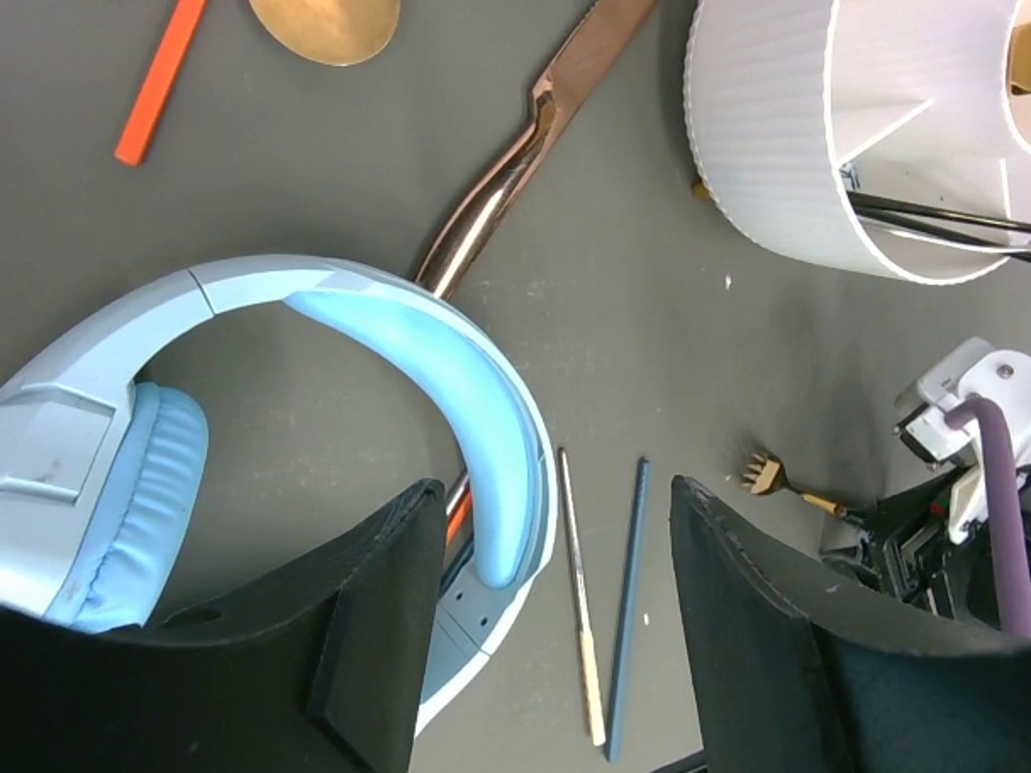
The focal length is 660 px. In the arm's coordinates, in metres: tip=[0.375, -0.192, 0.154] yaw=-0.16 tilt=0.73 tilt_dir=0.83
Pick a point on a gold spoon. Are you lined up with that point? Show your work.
Gold spoon: at (333, 33)
Where the gripper would land, going straight down: (435, 392)
Offset right in the picture ≈ -0.024 m
Offset up in the picture ≈ 0.115 m
Picture right, in the arm's axes = (cos(yaw), sin(yaw)) = (cos(-0.16), sin(-0.16)) = (0.987, -0.159)
Picture up, in the arm's axes = (-sin(yaw), cos(yaw)) = (0.159, 0.987)
Move = offset right × picture right + offset up × picture up = -0.024 × (0.987, -0.159) + 0.115 × (0.159, 0.987) = (-0.005, 0.117) m
Goal = tip + move = (0.375, -0.192) + (-0.005, 0.117) = (0.370, -0.075) m
Length of the move = √((-0.005)² + 0.117²) = 0.117 m
Lined up (within 0.02 m)? 0.117 ≥ 0.02, so no
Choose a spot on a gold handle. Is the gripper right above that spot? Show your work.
Gold handle: at (465, 236)
Where the gripper would land, going straight down: (435, 392)
Offset right in the picture ≈ 0.023 m
Offset up in the picture ≈ 0.053 m
Picture right, in the arm's axes = (cos(yaw), sin(yaw)) = (cos(-0.16), sin(-0.16)) = (0.987, -0.159)
Picture up, in the arm's axes = (-sin(yaw), cos(yaw)) = (0.159, 0.987)
Move = offset right × picture right + offset up × picture up = 0.023 × (0.987, -0.159) + 0.053 × (0.159, 0.987) = (0.031, 0.049) m
Goal = tip + move = (0.375, -0.192) + (0.031, 0.049) = (0.406, -0.143) m
Length of the move = √(0.031² + 0.049²) = 0.058 m
Lined up (within 0.02 m)? 0.058 ≥ 0.02, so no
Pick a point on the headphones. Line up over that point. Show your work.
Headphones: at (104, 453)
Where the gripper would land, going straight down: (435, 392)
Offset right in the picture ≈ -0.095 m
Offset up in the picture ≈ 0.005 m, after correcting for the viewing angle (in raw pixels, the point is below the landing spot)
Picture right, in the arm's axes = (cos(yaw), sin(yaw)) = (cos(-0.16), sin(-0.16)) = (0.987, -0.159)
Picture up, in the arm's axes = (-sin(yaw), cos(yaw)) = (0.159, 0.987)
Move = offset right × picture right + offset up × picture up = -0.095 × (0.987, -0.159) + 0.005 × (0.159, 0.987) = (-0.093, 0.020) m
Goal = tip + move = (0.375, -0.192) + (-0.093, 0.020) = (0.282, -0.172) m
Length of the move = √((-0.093)² + 0.020²) = 0.095 m
Lined up already (within 0.02 m)? 0.095 ≥ 0.02, so no
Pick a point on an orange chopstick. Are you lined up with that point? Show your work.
Orange chopstick: at (163, 68)
Where the gripper would land, going straight down: (435, 392)
Offset right in the picture ≈ -0.072 m
Offset up in the picture ≈ 0.105 m
Picture right, in the arm's axes = (cos(yaw), sin(yaw)) = (cos(-0.16), sin(-0.16)) = (0.987, -0.159)
Picture up, in the arm's axes = (-sin(yaw), cos(yaw)) = (0.159, 0.987)
Move = offset right × picture right + offset up × picture up = -0.072 × (0.987, -0.159) + 0.105 × (0.159, 0.987) = (-0.054, 0.115) m
Goal = tip + move = (0.375, -0.192) + (-0.054, 0.115) = (0.321, -0.077) m
Length of the move = √((-0.054)² + 0.115²) = 0.127 m
Lined up (within 0.02 m)? 0.127 ≥ 0.02, so no
